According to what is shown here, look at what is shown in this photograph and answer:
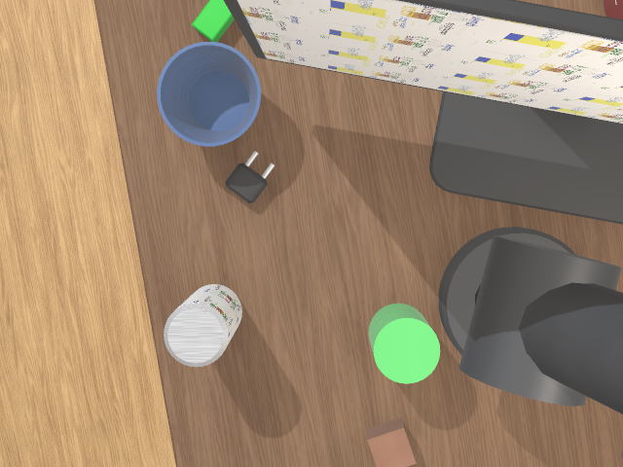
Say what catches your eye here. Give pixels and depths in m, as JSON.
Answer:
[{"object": "can", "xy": [202, 325], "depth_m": 0.738}, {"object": "cube", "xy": [390, 445], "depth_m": 0.842}]

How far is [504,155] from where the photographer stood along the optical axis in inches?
33.42

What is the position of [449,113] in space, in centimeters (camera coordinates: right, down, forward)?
(12.8, -11.2, 84.7)

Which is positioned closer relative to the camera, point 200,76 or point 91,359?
point 200,76

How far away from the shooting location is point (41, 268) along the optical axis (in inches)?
69.92

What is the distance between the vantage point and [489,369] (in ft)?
2.371

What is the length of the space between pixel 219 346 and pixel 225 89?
0.256m

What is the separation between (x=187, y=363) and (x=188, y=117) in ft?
0.772

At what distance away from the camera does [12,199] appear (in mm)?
1768

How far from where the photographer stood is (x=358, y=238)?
34.08 inches

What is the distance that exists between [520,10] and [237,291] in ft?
1.683

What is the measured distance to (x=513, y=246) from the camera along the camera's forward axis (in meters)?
0.722

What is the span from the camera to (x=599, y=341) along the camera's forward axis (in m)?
0.626

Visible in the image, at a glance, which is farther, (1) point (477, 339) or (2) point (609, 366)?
(1) point (477, 339)

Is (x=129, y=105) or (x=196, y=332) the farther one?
(x=129, y=105)

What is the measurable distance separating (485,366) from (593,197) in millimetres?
224

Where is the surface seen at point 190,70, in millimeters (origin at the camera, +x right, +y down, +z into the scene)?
(-110, -147, 822)

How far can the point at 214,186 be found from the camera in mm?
864
